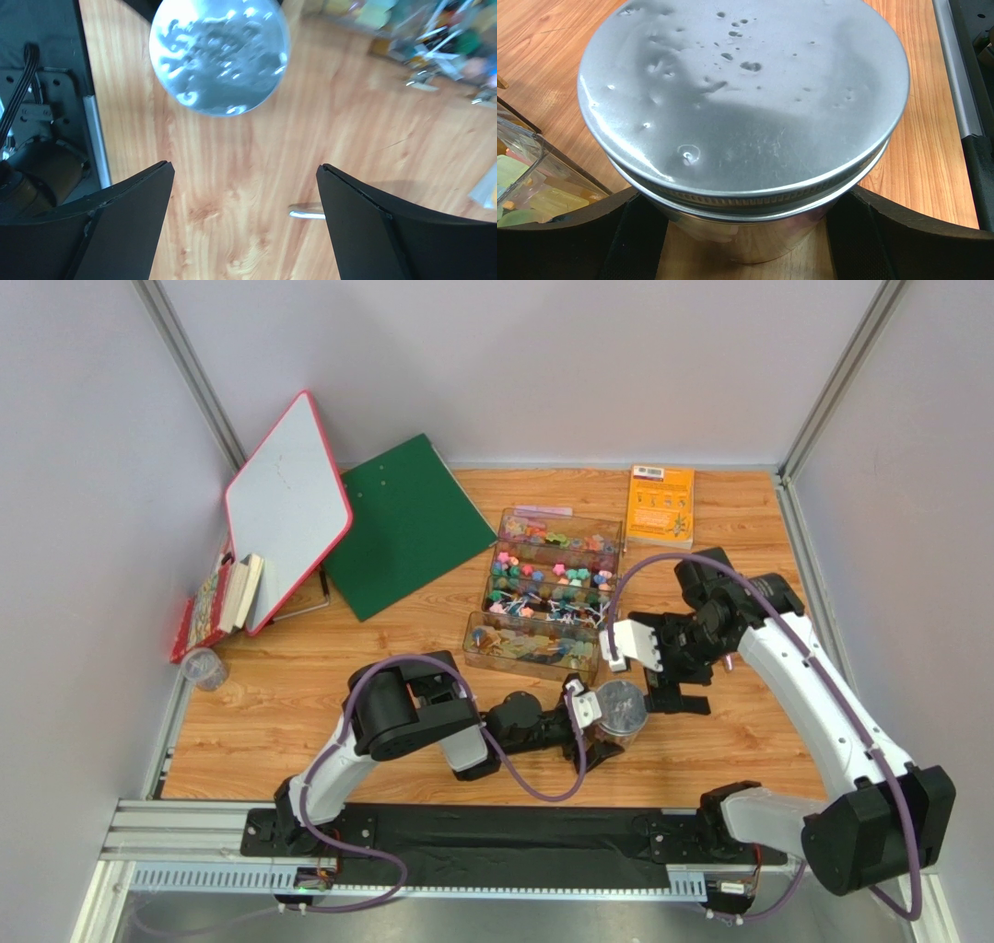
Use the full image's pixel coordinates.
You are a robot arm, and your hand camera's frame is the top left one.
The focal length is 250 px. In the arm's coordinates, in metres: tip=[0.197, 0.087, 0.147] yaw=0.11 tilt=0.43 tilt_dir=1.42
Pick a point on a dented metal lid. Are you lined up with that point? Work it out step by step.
Dented metal lid: pixel (219, 55)
Where the gripper would land: (230, 99)
Gap right in the picture ~ -0.012 m
Gap up in the picture ~ 0.060 m
Picture right, in the arm's axes = (cos(yaw), sin(yaw)) = (cos(0.11), sin(0.11)) = (0.994, 0.110)
Picture up, in the arm's axes = (-sin(yaw), cos(yaw)) = (-0.110, 0.994)
Move = gap right * picture right + gap up * picture up = -0.012 * (0.994, 0.110) + 0.060 * (-0.110, 0.994) = (-0.019, 0.058) m
Goal = tip + move = (0.197, 0.087) + (-0.019, 0.058) = (0.178, 0.145) m
Length of the move = sqrt((-0.019)**2 + 0.058**2) = 0.061 m
Lined up (within 0.02 m)? 0.061 >= 0.02, so no
